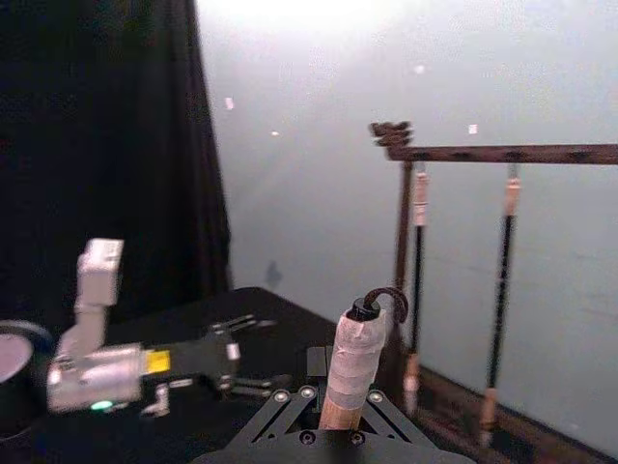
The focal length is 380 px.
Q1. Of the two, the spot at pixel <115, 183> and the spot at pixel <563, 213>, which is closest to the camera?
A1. The spot at pixel <563, 213>, I think.

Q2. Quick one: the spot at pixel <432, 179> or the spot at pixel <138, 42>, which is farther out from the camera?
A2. That's the spot at pixel <138, 42>.

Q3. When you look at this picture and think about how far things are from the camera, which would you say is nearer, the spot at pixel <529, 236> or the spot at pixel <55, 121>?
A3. The spot at pixel <529, 236>, it seems.

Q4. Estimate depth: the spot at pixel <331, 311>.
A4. It's about 76.1 cm away.

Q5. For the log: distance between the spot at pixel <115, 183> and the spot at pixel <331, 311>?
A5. Close to 57.0 cm.

